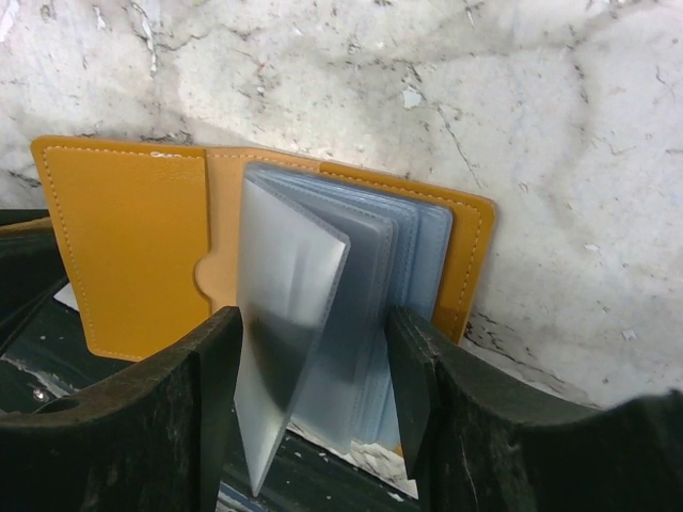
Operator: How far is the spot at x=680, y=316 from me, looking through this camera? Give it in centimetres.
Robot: 12.6
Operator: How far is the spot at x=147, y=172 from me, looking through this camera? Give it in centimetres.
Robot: 15.8
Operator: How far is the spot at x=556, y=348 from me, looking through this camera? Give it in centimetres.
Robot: 14.4
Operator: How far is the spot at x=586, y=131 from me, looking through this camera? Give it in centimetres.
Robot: 12.0
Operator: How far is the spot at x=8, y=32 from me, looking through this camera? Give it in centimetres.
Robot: 19.7
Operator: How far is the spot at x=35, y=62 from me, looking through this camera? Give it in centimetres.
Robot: 19.6
